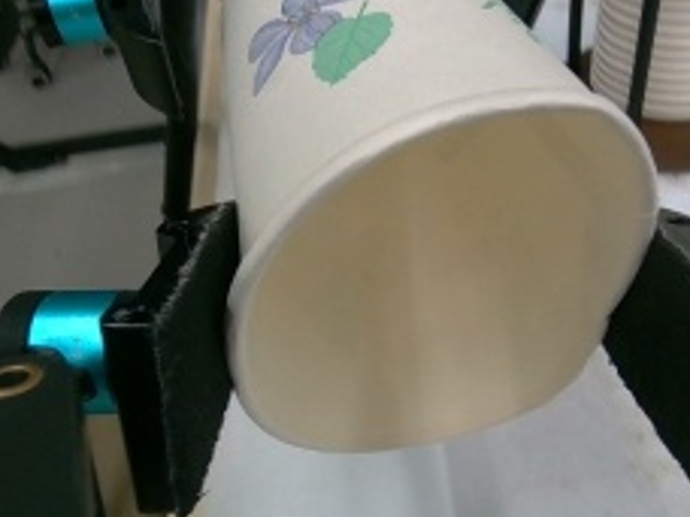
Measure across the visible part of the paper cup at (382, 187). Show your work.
Physical size ≈ 5.4 cm
Edges: (234, 187), (652, 187)
Apparent size = 652 - 234 = 418 px
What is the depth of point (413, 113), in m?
0.07
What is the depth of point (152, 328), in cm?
7.0
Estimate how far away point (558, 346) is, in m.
0.10
